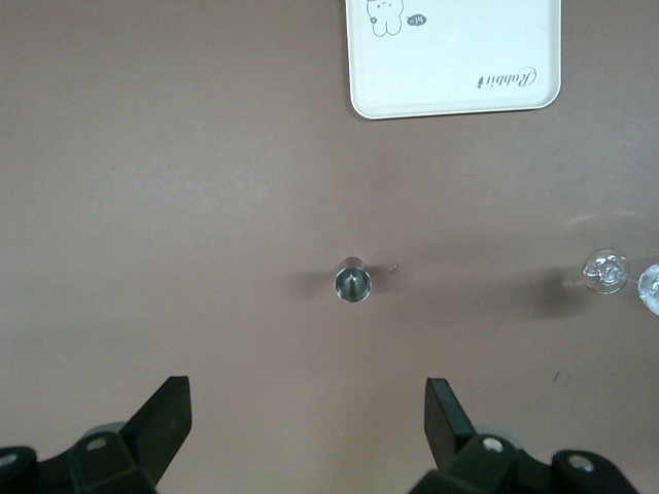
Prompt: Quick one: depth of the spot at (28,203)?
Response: Maybe 63.6 centimeters.

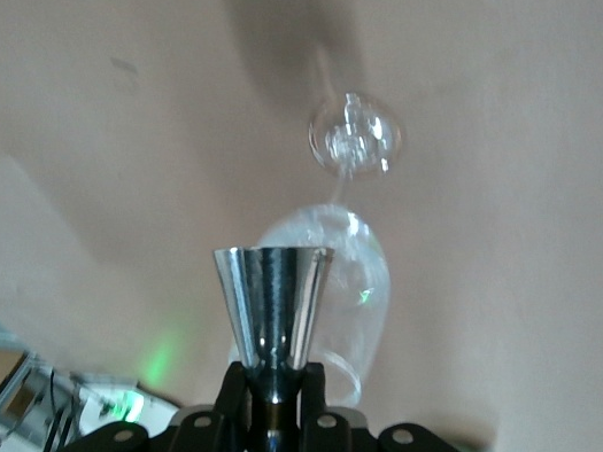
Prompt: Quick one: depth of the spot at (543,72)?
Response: Maybe 27.1 centimeters.

